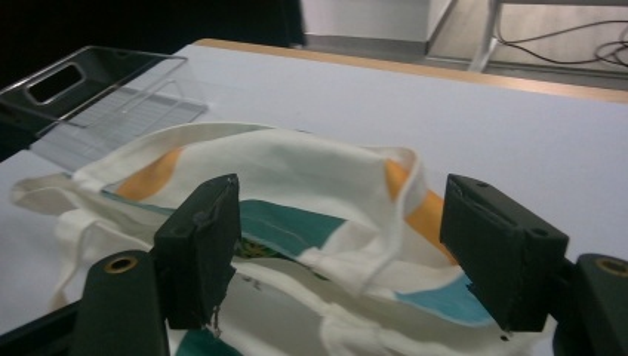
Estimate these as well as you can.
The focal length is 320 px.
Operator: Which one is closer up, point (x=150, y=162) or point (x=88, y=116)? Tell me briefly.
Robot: Point (x=150, y=162) is the nearer one.
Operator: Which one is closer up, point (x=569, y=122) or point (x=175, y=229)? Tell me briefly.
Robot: Point (x=175, y=229) is the nearer one.
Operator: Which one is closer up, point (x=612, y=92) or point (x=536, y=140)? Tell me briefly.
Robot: Point (x=536, y=140) is the nearer one.
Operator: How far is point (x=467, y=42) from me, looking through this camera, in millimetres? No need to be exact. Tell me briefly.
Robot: About 1703 millimeters.
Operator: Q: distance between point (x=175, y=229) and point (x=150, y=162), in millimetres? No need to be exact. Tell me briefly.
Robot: Approximately 245 millimeters.
